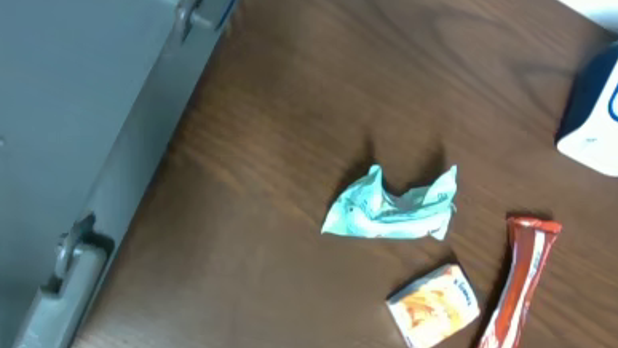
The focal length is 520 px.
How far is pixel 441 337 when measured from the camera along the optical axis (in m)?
0.449

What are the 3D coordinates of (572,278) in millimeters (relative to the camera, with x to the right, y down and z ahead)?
(275, 109, 524)

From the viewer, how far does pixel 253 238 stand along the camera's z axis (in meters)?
0.467

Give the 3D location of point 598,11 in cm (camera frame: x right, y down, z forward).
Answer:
(32.2, -18.0, 57.9)

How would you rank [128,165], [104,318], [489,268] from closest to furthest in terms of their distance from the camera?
[128,165]
[104,318]
[489,268]

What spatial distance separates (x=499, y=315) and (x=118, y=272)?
346 millimetres

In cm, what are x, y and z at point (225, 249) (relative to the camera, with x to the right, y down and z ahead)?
(-7.3, 6.8, 46.0)

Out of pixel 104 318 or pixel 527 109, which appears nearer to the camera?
pixel 104 318

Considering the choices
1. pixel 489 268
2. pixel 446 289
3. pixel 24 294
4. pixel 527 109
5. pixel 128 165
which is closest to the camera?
pixel 128 165

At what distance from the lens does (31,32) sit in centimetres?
43.3

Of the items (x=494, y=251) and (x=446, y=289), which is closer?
(x=446, y=289)

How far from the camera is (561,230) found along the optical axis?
1.747ft

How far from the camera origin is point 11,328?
387 millimetres

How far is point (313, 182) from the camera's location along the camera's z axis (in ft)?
1.603

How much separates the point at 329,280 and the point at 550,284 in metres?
0.234

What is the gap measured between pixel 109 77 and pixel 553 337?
0.485 m

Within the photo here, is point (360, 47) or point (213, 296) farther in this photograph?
point (360, 47)

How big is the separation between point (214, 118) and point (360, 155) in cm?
14.1

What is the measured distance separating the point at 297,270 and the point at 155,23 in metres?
0.247

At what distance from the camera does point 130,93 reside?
1.438ft

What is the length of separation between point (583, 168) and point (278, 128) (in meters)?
0.333

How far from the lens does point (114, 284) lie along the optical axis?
43.5 centimetres

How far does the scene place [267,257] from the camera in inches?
18.34
